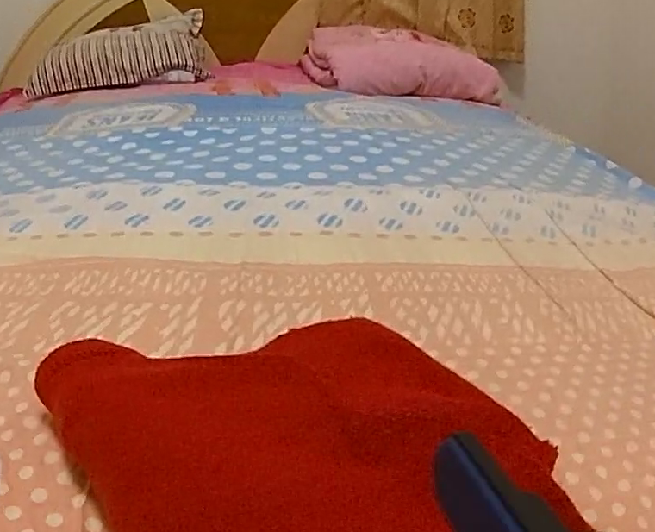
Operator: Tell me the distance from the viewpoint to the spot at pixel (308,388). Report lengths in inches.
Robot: 11.2
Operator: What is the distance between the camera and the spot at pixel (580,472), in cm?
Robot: 28.3
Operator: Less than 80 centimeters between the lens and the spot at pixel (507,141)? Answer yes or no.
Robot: No.
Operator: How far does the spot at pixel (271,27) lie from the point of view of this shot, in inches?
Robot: 69.1
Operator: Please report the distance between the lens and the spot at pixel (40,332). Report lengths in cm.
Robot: 37.9
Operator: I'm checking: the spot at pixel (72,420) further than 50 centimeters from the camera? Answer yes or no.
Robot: No.
